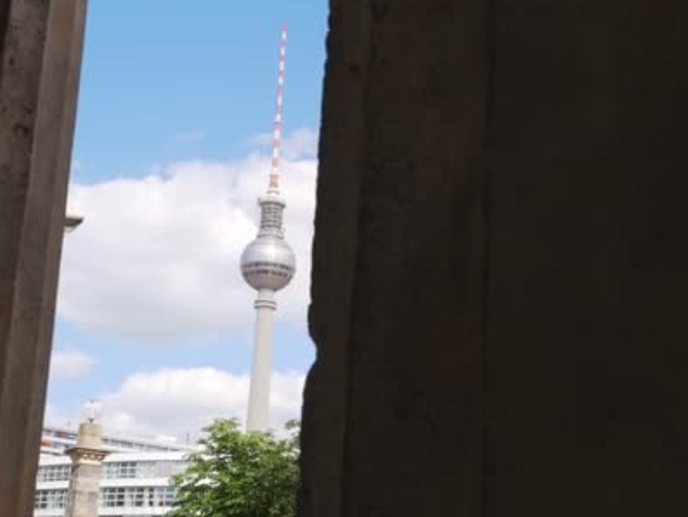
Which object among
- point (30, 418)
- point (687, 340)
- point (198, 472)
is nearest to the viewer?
point (687, 340)

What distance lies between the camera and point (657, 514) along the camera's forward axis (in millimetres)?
1631

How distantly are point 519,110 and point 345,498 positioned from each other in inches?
27.5

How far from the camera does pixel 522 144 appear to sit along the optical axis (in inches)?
75.7

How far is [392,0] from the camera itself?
83.9 inches

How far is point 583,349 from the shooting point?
1.75 metres

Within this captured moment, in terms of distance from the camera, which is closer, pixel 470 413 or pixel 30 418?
pixel 470 413

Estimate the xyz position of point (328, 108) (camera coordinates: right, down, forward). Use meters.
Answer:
(-0.03, -0.28, 2.20)

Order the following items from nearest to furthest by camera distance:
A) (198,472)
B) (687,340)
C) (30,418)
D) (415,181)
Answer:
(687,340) → (415,181) → (30,418) → (198,472)

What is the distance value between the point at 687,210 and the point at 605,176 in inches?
5.8

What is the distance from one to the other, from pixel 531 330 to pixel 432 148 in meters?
0.39

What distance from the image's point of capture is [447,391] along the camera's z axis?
6.23 ft

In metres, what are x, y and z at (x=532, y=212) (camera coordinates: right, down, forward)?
(0.30, -0.07, 1.88)

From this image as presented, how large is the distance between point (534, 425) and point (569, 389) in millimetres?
82

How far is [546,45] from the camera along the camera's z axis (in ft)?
6.34

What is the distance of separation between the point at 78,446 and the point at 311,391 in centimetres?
2120

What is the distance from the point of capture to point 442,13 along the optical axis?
6.86ft

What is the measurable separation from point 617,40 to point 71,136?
9.00ft

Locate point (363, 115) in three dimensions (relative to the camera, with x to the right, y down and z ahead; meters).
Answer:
(0.03, -0.26, 2.11)

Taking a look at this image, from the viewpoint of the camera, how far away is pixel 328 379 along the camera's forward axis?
203cm

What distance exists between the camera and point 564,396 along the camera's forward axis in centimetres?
175

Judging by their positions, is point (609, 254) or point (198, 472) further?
point (198, 472)

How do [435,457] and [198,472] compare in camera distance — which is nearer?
[435,457]
